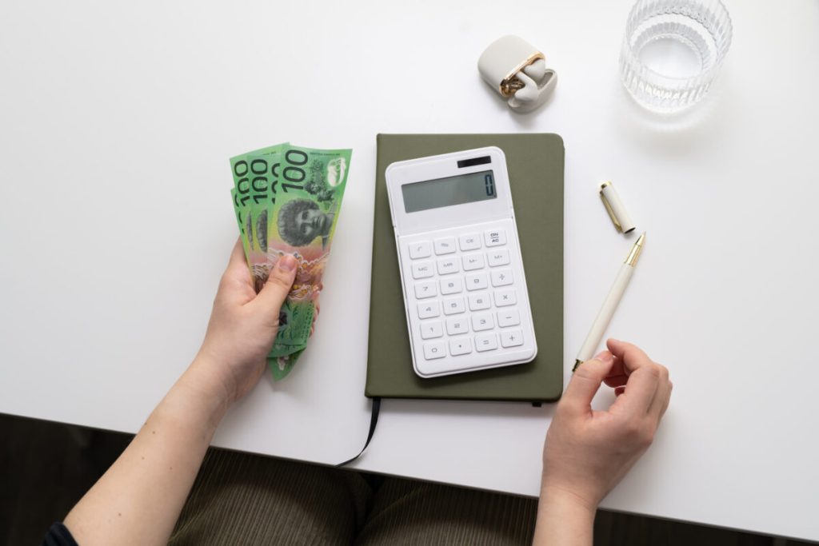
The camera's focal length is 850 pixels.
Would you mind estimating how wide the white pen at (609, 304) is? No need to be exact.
11mm
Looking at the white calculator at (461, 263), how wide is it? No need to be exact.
93mm
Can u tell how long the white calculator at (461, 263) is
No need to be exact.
170mm
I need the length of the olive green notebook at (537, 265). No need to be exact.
213mm
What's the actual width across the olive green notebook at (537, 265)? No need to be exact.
151mm
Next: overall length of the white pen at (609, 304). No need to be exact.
119mm
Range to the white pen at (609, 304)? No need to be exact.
654mm
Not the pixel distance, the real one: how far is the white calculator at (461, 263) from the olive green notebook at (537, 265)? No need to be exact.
60mm
